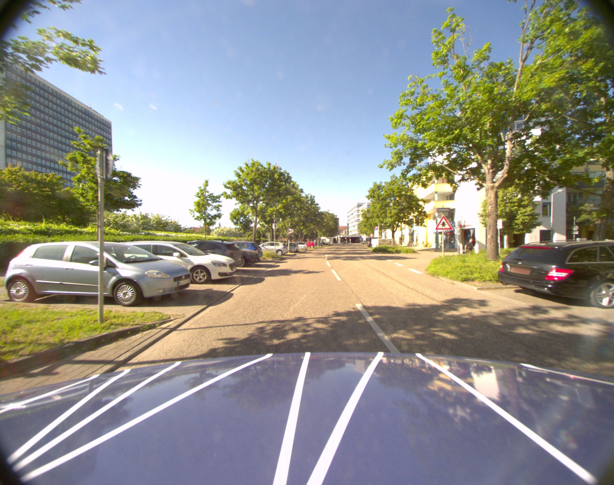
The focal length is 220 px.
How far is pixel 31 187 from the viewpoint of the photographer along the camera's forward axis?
20382 millimetres

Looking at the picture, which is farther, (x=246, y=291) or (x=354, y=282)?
(x=354, y=282)

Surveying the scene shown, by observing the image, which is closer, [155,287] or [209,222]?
[155,287]

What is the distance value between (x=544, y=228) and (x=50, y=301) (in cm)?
4490

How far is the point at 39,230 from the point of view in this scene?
45.8 ft

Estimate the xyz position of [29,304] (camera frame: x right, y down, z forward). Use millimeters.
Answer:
(-6509, 1382, 5034)

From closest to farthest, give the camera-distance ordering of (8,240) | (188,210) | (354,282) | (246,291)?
(246,291) → (354,282) → (8,240) → (188,210)

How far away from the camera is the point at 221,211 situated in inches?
782

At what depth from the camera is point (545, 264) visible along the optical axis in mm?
5018

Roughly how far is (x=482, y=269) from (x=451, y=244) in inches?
1250

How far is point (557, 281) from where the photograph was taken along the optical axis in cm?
477

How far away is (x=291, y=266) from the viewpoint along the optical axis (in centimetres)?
1399

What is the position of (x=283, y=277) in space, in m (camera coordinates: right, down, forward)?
(-1.14, 1.50, 9.89)

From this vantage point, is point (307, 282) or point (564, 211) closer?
point (307, 282)

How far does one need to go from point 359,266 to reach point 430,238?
112 feet

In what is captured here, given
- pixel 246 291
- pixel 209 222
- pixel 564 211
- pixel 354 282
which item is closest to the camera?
pixel 246 291

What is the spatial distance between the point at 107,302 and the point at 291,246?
82.7 ft

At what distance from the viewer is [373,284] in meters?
7.85

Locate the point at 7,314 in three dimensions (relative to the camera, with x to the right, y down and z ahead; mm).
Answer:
(-6362, 1466, 4566)

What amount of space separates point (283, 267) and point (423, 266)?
346 inches

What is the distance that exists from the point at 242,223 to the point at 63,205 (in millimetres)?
19428

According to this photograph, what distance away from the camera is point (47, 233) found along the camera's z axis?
14.2 meters

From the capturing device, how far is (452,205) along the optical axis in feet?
109
